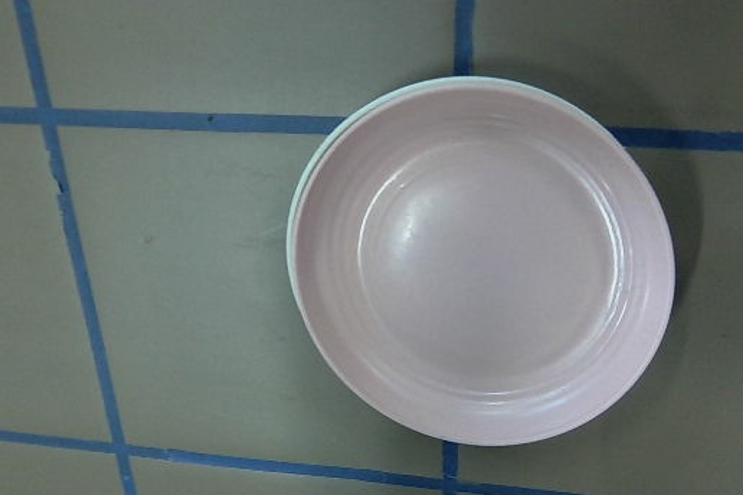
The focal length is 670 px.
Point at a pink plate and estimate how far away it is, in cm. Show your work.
Pixel: (480, 256)
Edges: (374, 102), (587, 421)
Size in the image = sqrt((587 - 374)^2 + (421 - 102)^2) = 384 px
True size: about 20.7 cm
Distance from the camera = focal length * true size / size in the image = 670 * 20.7 / 384 = 36.1 cm
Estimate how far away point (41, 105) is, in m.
0.389
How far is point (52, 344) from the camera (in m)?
0.460
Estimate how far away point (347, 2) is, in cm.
33.9
